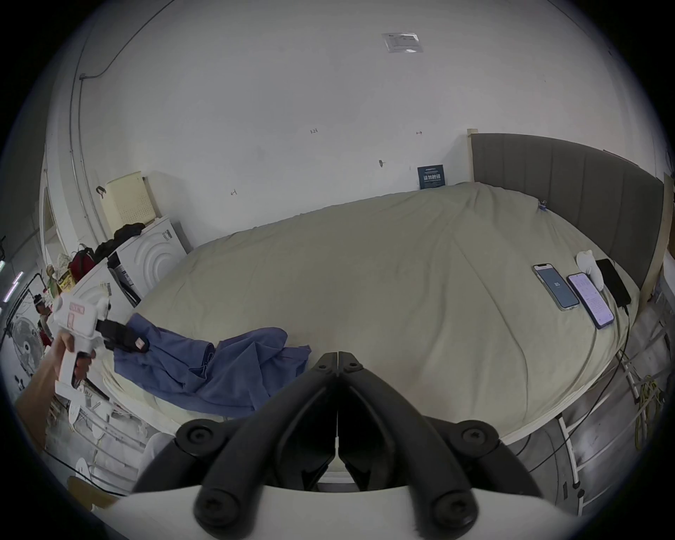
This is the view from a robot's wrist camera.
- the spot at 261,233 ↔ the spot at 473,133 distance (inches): 54.9
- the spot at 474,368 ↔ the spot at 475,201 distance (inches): 29.2
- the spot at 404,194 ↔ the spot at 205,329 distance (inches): 43.2
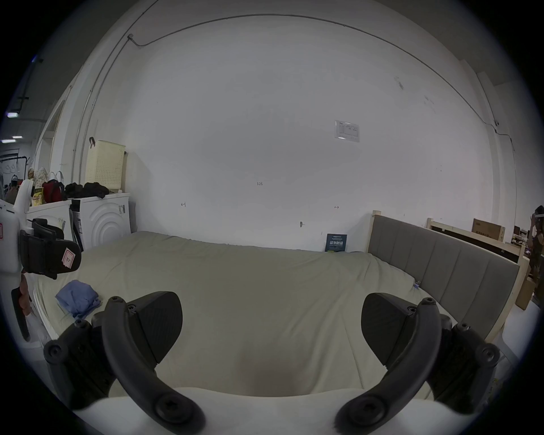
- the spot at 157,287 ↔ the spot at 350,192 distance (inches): 55.0
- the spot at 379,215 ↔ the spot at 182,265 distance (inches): 56.5
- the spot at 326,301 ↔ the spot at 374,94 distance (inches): 70.8
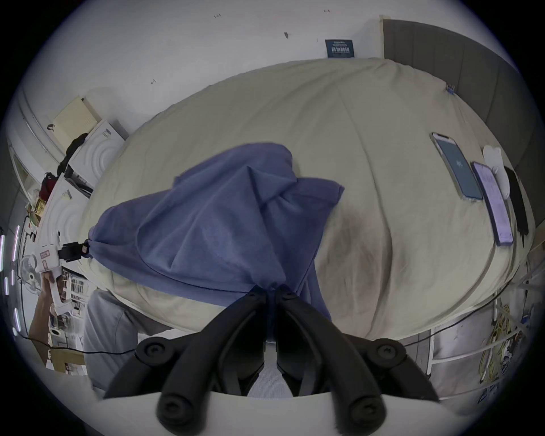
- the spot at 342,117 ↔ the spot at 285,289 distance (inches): 11.6
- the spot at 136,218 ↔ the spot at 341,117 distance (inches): 17.0
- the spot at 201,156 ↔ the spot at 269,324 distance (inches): 12.2
